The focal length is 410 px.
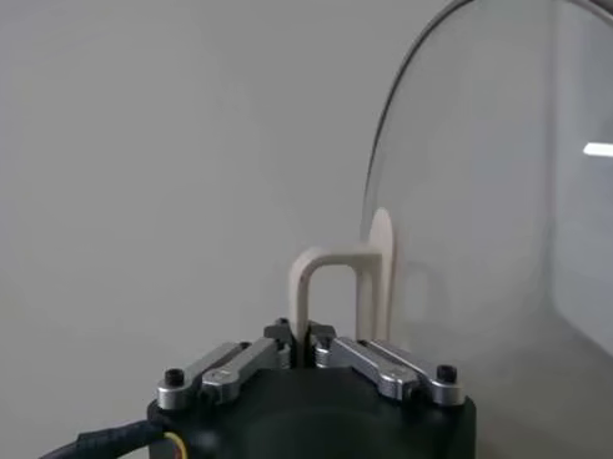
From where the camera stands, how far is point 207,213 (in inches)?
24.27

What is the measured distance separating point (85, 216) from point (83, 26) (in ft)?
0.918

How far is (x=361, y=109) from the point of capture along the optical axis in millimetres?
571

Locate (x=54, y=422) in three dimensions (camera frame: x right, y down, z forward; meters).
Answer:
(-0.470, 0.359, 0.721)

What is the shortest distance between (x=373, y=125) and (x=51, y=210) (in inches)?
20.38

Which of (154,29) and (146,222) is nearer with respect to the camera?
(154,29)

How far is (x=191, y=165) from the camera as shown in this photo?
0.602 metres

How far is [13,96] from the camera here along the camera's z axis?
0.592 meters

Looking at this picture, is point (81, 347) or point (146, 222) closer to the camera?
point (146, 222)

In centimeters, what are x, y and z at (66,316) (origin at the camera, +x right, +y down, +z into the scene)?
(-41.1, 14.9, 67.0)

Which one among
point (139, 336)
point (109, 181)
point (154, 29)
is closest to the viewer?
point (154, 29)

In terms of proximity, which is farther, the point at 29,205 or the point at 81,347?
the point at 81,347

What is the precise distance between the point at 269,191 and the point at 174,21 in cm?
27.0

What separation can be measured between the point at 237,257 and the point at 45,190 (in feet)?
1.075

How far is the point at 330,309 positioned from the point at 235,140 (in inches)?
11.55

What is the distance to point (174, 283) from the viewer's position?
2.118ft

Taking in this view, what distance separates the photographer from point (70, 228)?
0.635 m

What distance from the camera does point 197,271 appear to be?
2.095 feet

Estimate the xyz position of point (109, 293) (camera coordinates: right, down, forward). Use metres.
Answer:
(-0.328, 0.107, 0.656)

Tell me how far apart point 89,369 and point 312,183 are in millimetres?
510

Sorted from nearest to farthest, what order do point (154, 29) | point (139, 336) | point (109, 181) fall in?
1. point (154, 29)
2. point (109, 181)
3. point (139, 336)

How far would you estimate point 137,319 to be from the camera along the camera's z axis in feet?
2.178

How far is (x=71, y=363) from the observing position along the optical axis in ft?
2.265
